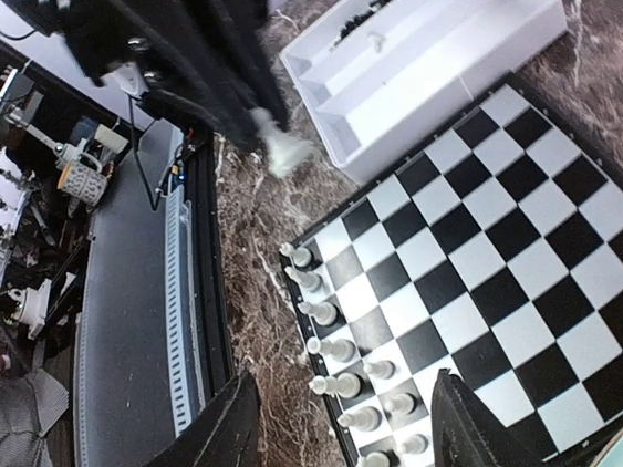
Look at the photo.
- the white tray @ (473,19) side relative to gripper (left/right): right
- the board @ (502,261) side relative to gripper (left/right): right
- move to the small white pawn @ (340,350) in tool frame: left 0.4 cm, down 13.2 cm, forward 13.7 cm
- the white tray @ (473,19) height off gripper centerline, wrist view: up 11.0 cm
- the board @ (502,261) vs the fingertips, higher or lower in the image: higher
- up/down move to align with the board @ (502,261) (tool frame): down 5.4 cm
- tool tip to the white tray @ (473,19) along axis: 36.2 cm
